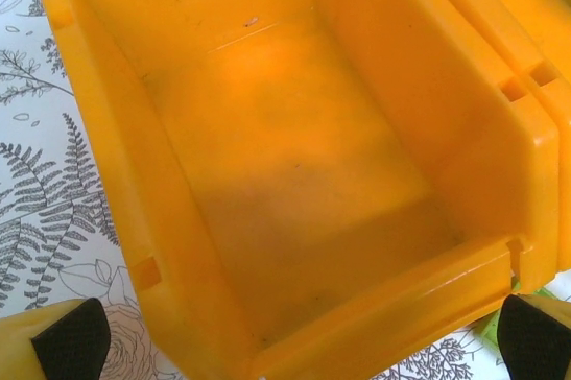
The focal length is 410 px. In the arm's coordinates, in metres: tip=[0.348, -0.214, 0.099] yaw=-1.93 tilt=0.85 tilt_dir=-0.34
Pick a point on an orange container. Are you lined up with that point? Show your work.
Orange container: pixel (329, 162)
Where the gripper would land if lowered vertically: (305, 322)
Offset right in the image ≈ 0.012 m
Offset up in the image ≈ 0.072 m
Image right, in the arm's axes = (cos(yaw), sin(yaw)) = (cos(-1.93), sin(-1.93)) = (-0.352, -0.936)
Image up, in the arm's axes = (-sin(yaw), cos(yaw)) = (0.936, -0.352)
Move = offset right × image right + offset up × image up = 0.012 × (-0.352, -0.936) + 0.072 × (0.936, -0.352) = (0.063, -0.037) m
Target = tip + move = (0.348, -0.214) + (0.063, -0.037) = (0.411, -0.251) m
Length of the move = √(0.063² + (-0.037)²) = 0.073 m
Lined up (within 0.02 m)? 0.073 ≥ 0.02, so no
